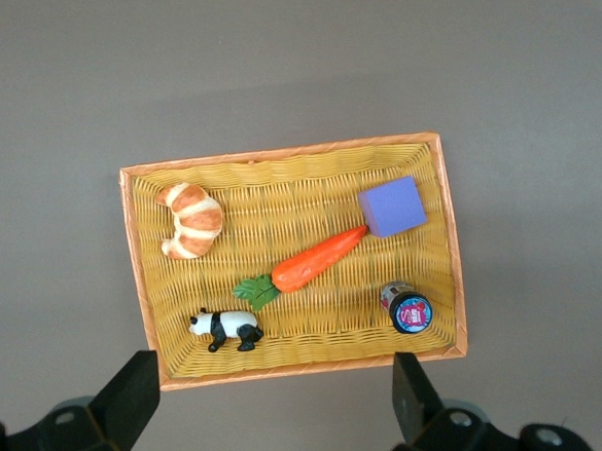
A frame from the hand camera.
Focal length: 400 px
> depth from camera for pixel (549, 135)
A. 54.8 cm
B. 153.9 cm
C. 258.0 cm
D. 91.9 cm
A.
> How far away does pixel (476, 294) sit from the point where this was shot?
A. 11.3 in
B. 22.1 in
B.
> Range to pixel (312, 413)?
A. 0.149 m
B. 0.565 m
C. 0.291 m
B.
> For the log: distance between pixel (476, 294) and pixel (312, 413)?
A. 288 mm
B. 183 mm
A.
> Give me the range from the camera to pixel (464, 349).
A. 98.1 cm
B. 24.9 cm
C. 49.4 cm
C.
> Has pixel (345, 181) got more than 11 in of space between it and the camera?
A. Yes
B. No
A.
